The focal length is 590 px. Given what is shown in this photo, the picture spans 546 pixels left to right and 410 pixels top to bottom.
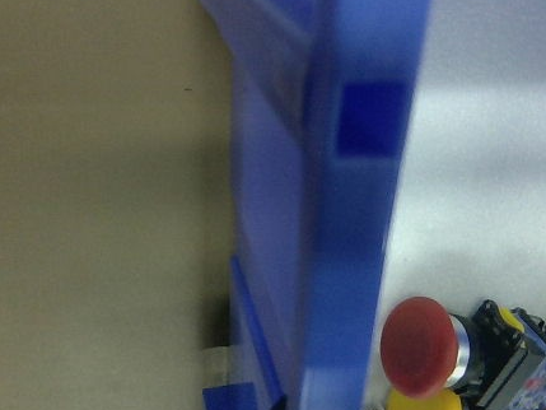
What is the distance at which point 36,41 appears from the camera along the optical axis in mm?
211

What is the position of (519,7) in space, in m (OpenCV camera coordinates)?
(0.085, -0.068, 0.204)

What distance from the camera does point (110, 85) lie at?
0.733 ft

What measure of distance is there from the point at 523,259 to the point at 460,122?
7.6 centimetres

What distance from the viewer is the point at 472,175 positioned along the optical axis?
0.230 meters

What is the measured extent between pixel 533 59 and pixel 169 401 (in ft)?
0.742

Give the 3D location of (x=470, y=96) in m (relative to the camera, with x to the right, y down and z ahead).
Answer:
(0.071, -0.039, 0.214)

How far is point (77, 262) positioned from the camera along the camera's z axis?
9.89 inches

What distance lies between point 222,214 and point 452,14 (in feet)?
0.400

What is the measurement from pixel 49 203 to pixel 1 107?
0.137 ft

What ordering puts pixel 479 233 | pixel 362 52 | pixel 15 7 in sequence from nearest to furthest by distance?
pixel 362 52 < pixel 15 7 < pixel 479 233

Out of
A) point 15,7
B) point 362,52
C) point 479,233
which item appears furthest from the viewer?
point 479,233

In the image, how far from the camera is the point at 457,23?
20.0cm

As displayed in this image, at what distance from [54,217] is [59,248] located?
15 millimetres

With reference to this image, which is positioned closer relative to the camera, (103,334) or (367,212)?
(367,212)

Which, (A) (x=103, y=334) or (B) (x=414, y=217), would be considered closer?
(B) (x=414, y=217)

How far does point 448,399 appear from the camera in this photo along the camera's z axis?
23.9 cm

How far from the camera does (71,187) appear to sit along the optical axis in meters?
0.237

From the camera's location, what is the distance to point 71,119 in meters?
0.225

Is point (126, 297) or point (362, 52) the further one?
point (126, 297)

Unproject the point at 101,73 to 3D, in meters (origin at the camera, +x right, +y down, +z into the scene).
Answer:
(-0.064, -0.049, 0.221)

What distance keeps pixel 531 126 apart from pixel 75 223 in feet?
0.608

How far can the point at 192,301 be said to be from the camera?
10.75 inches
